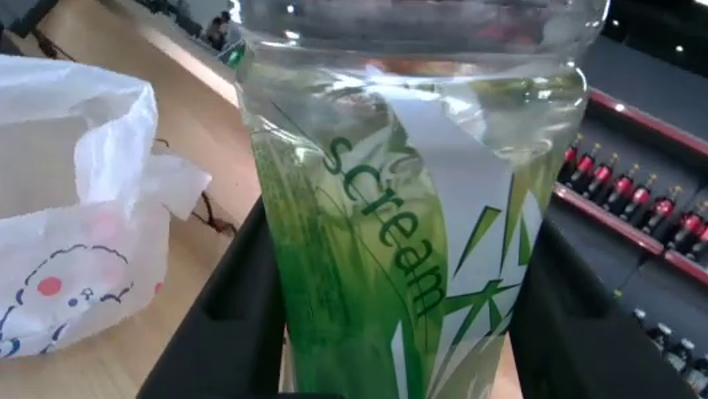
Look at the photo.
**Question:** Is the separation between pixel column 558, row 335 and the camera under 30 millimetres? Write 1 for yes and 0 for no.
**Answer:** 0

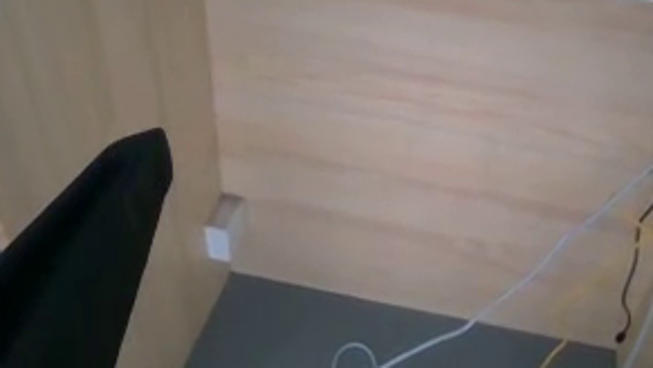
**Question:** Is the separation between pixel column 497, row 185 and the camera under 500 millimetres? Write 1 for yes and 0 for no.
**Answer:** 0

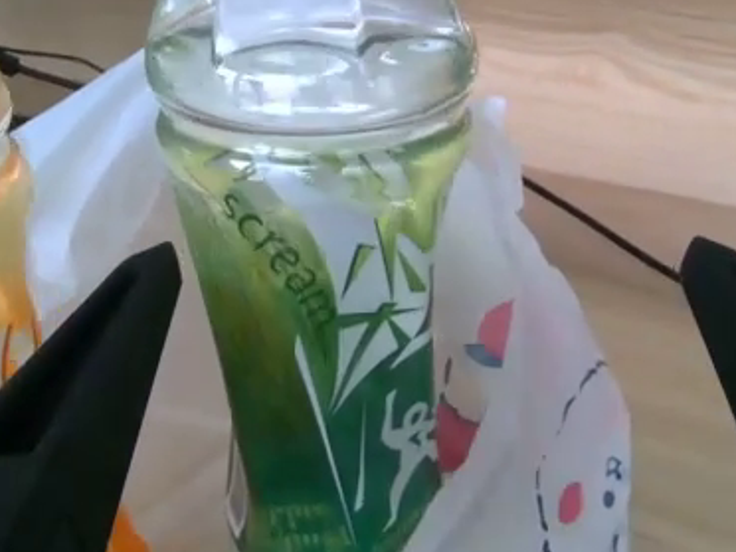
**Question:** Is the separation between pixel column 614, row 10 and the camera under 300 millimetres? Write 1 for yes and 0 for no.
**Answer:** 0

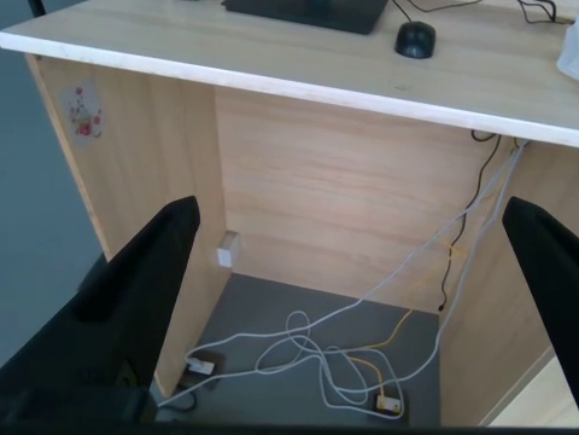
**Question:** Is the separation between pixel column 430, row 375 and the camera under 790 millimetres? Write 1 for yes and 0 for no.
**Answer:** 0

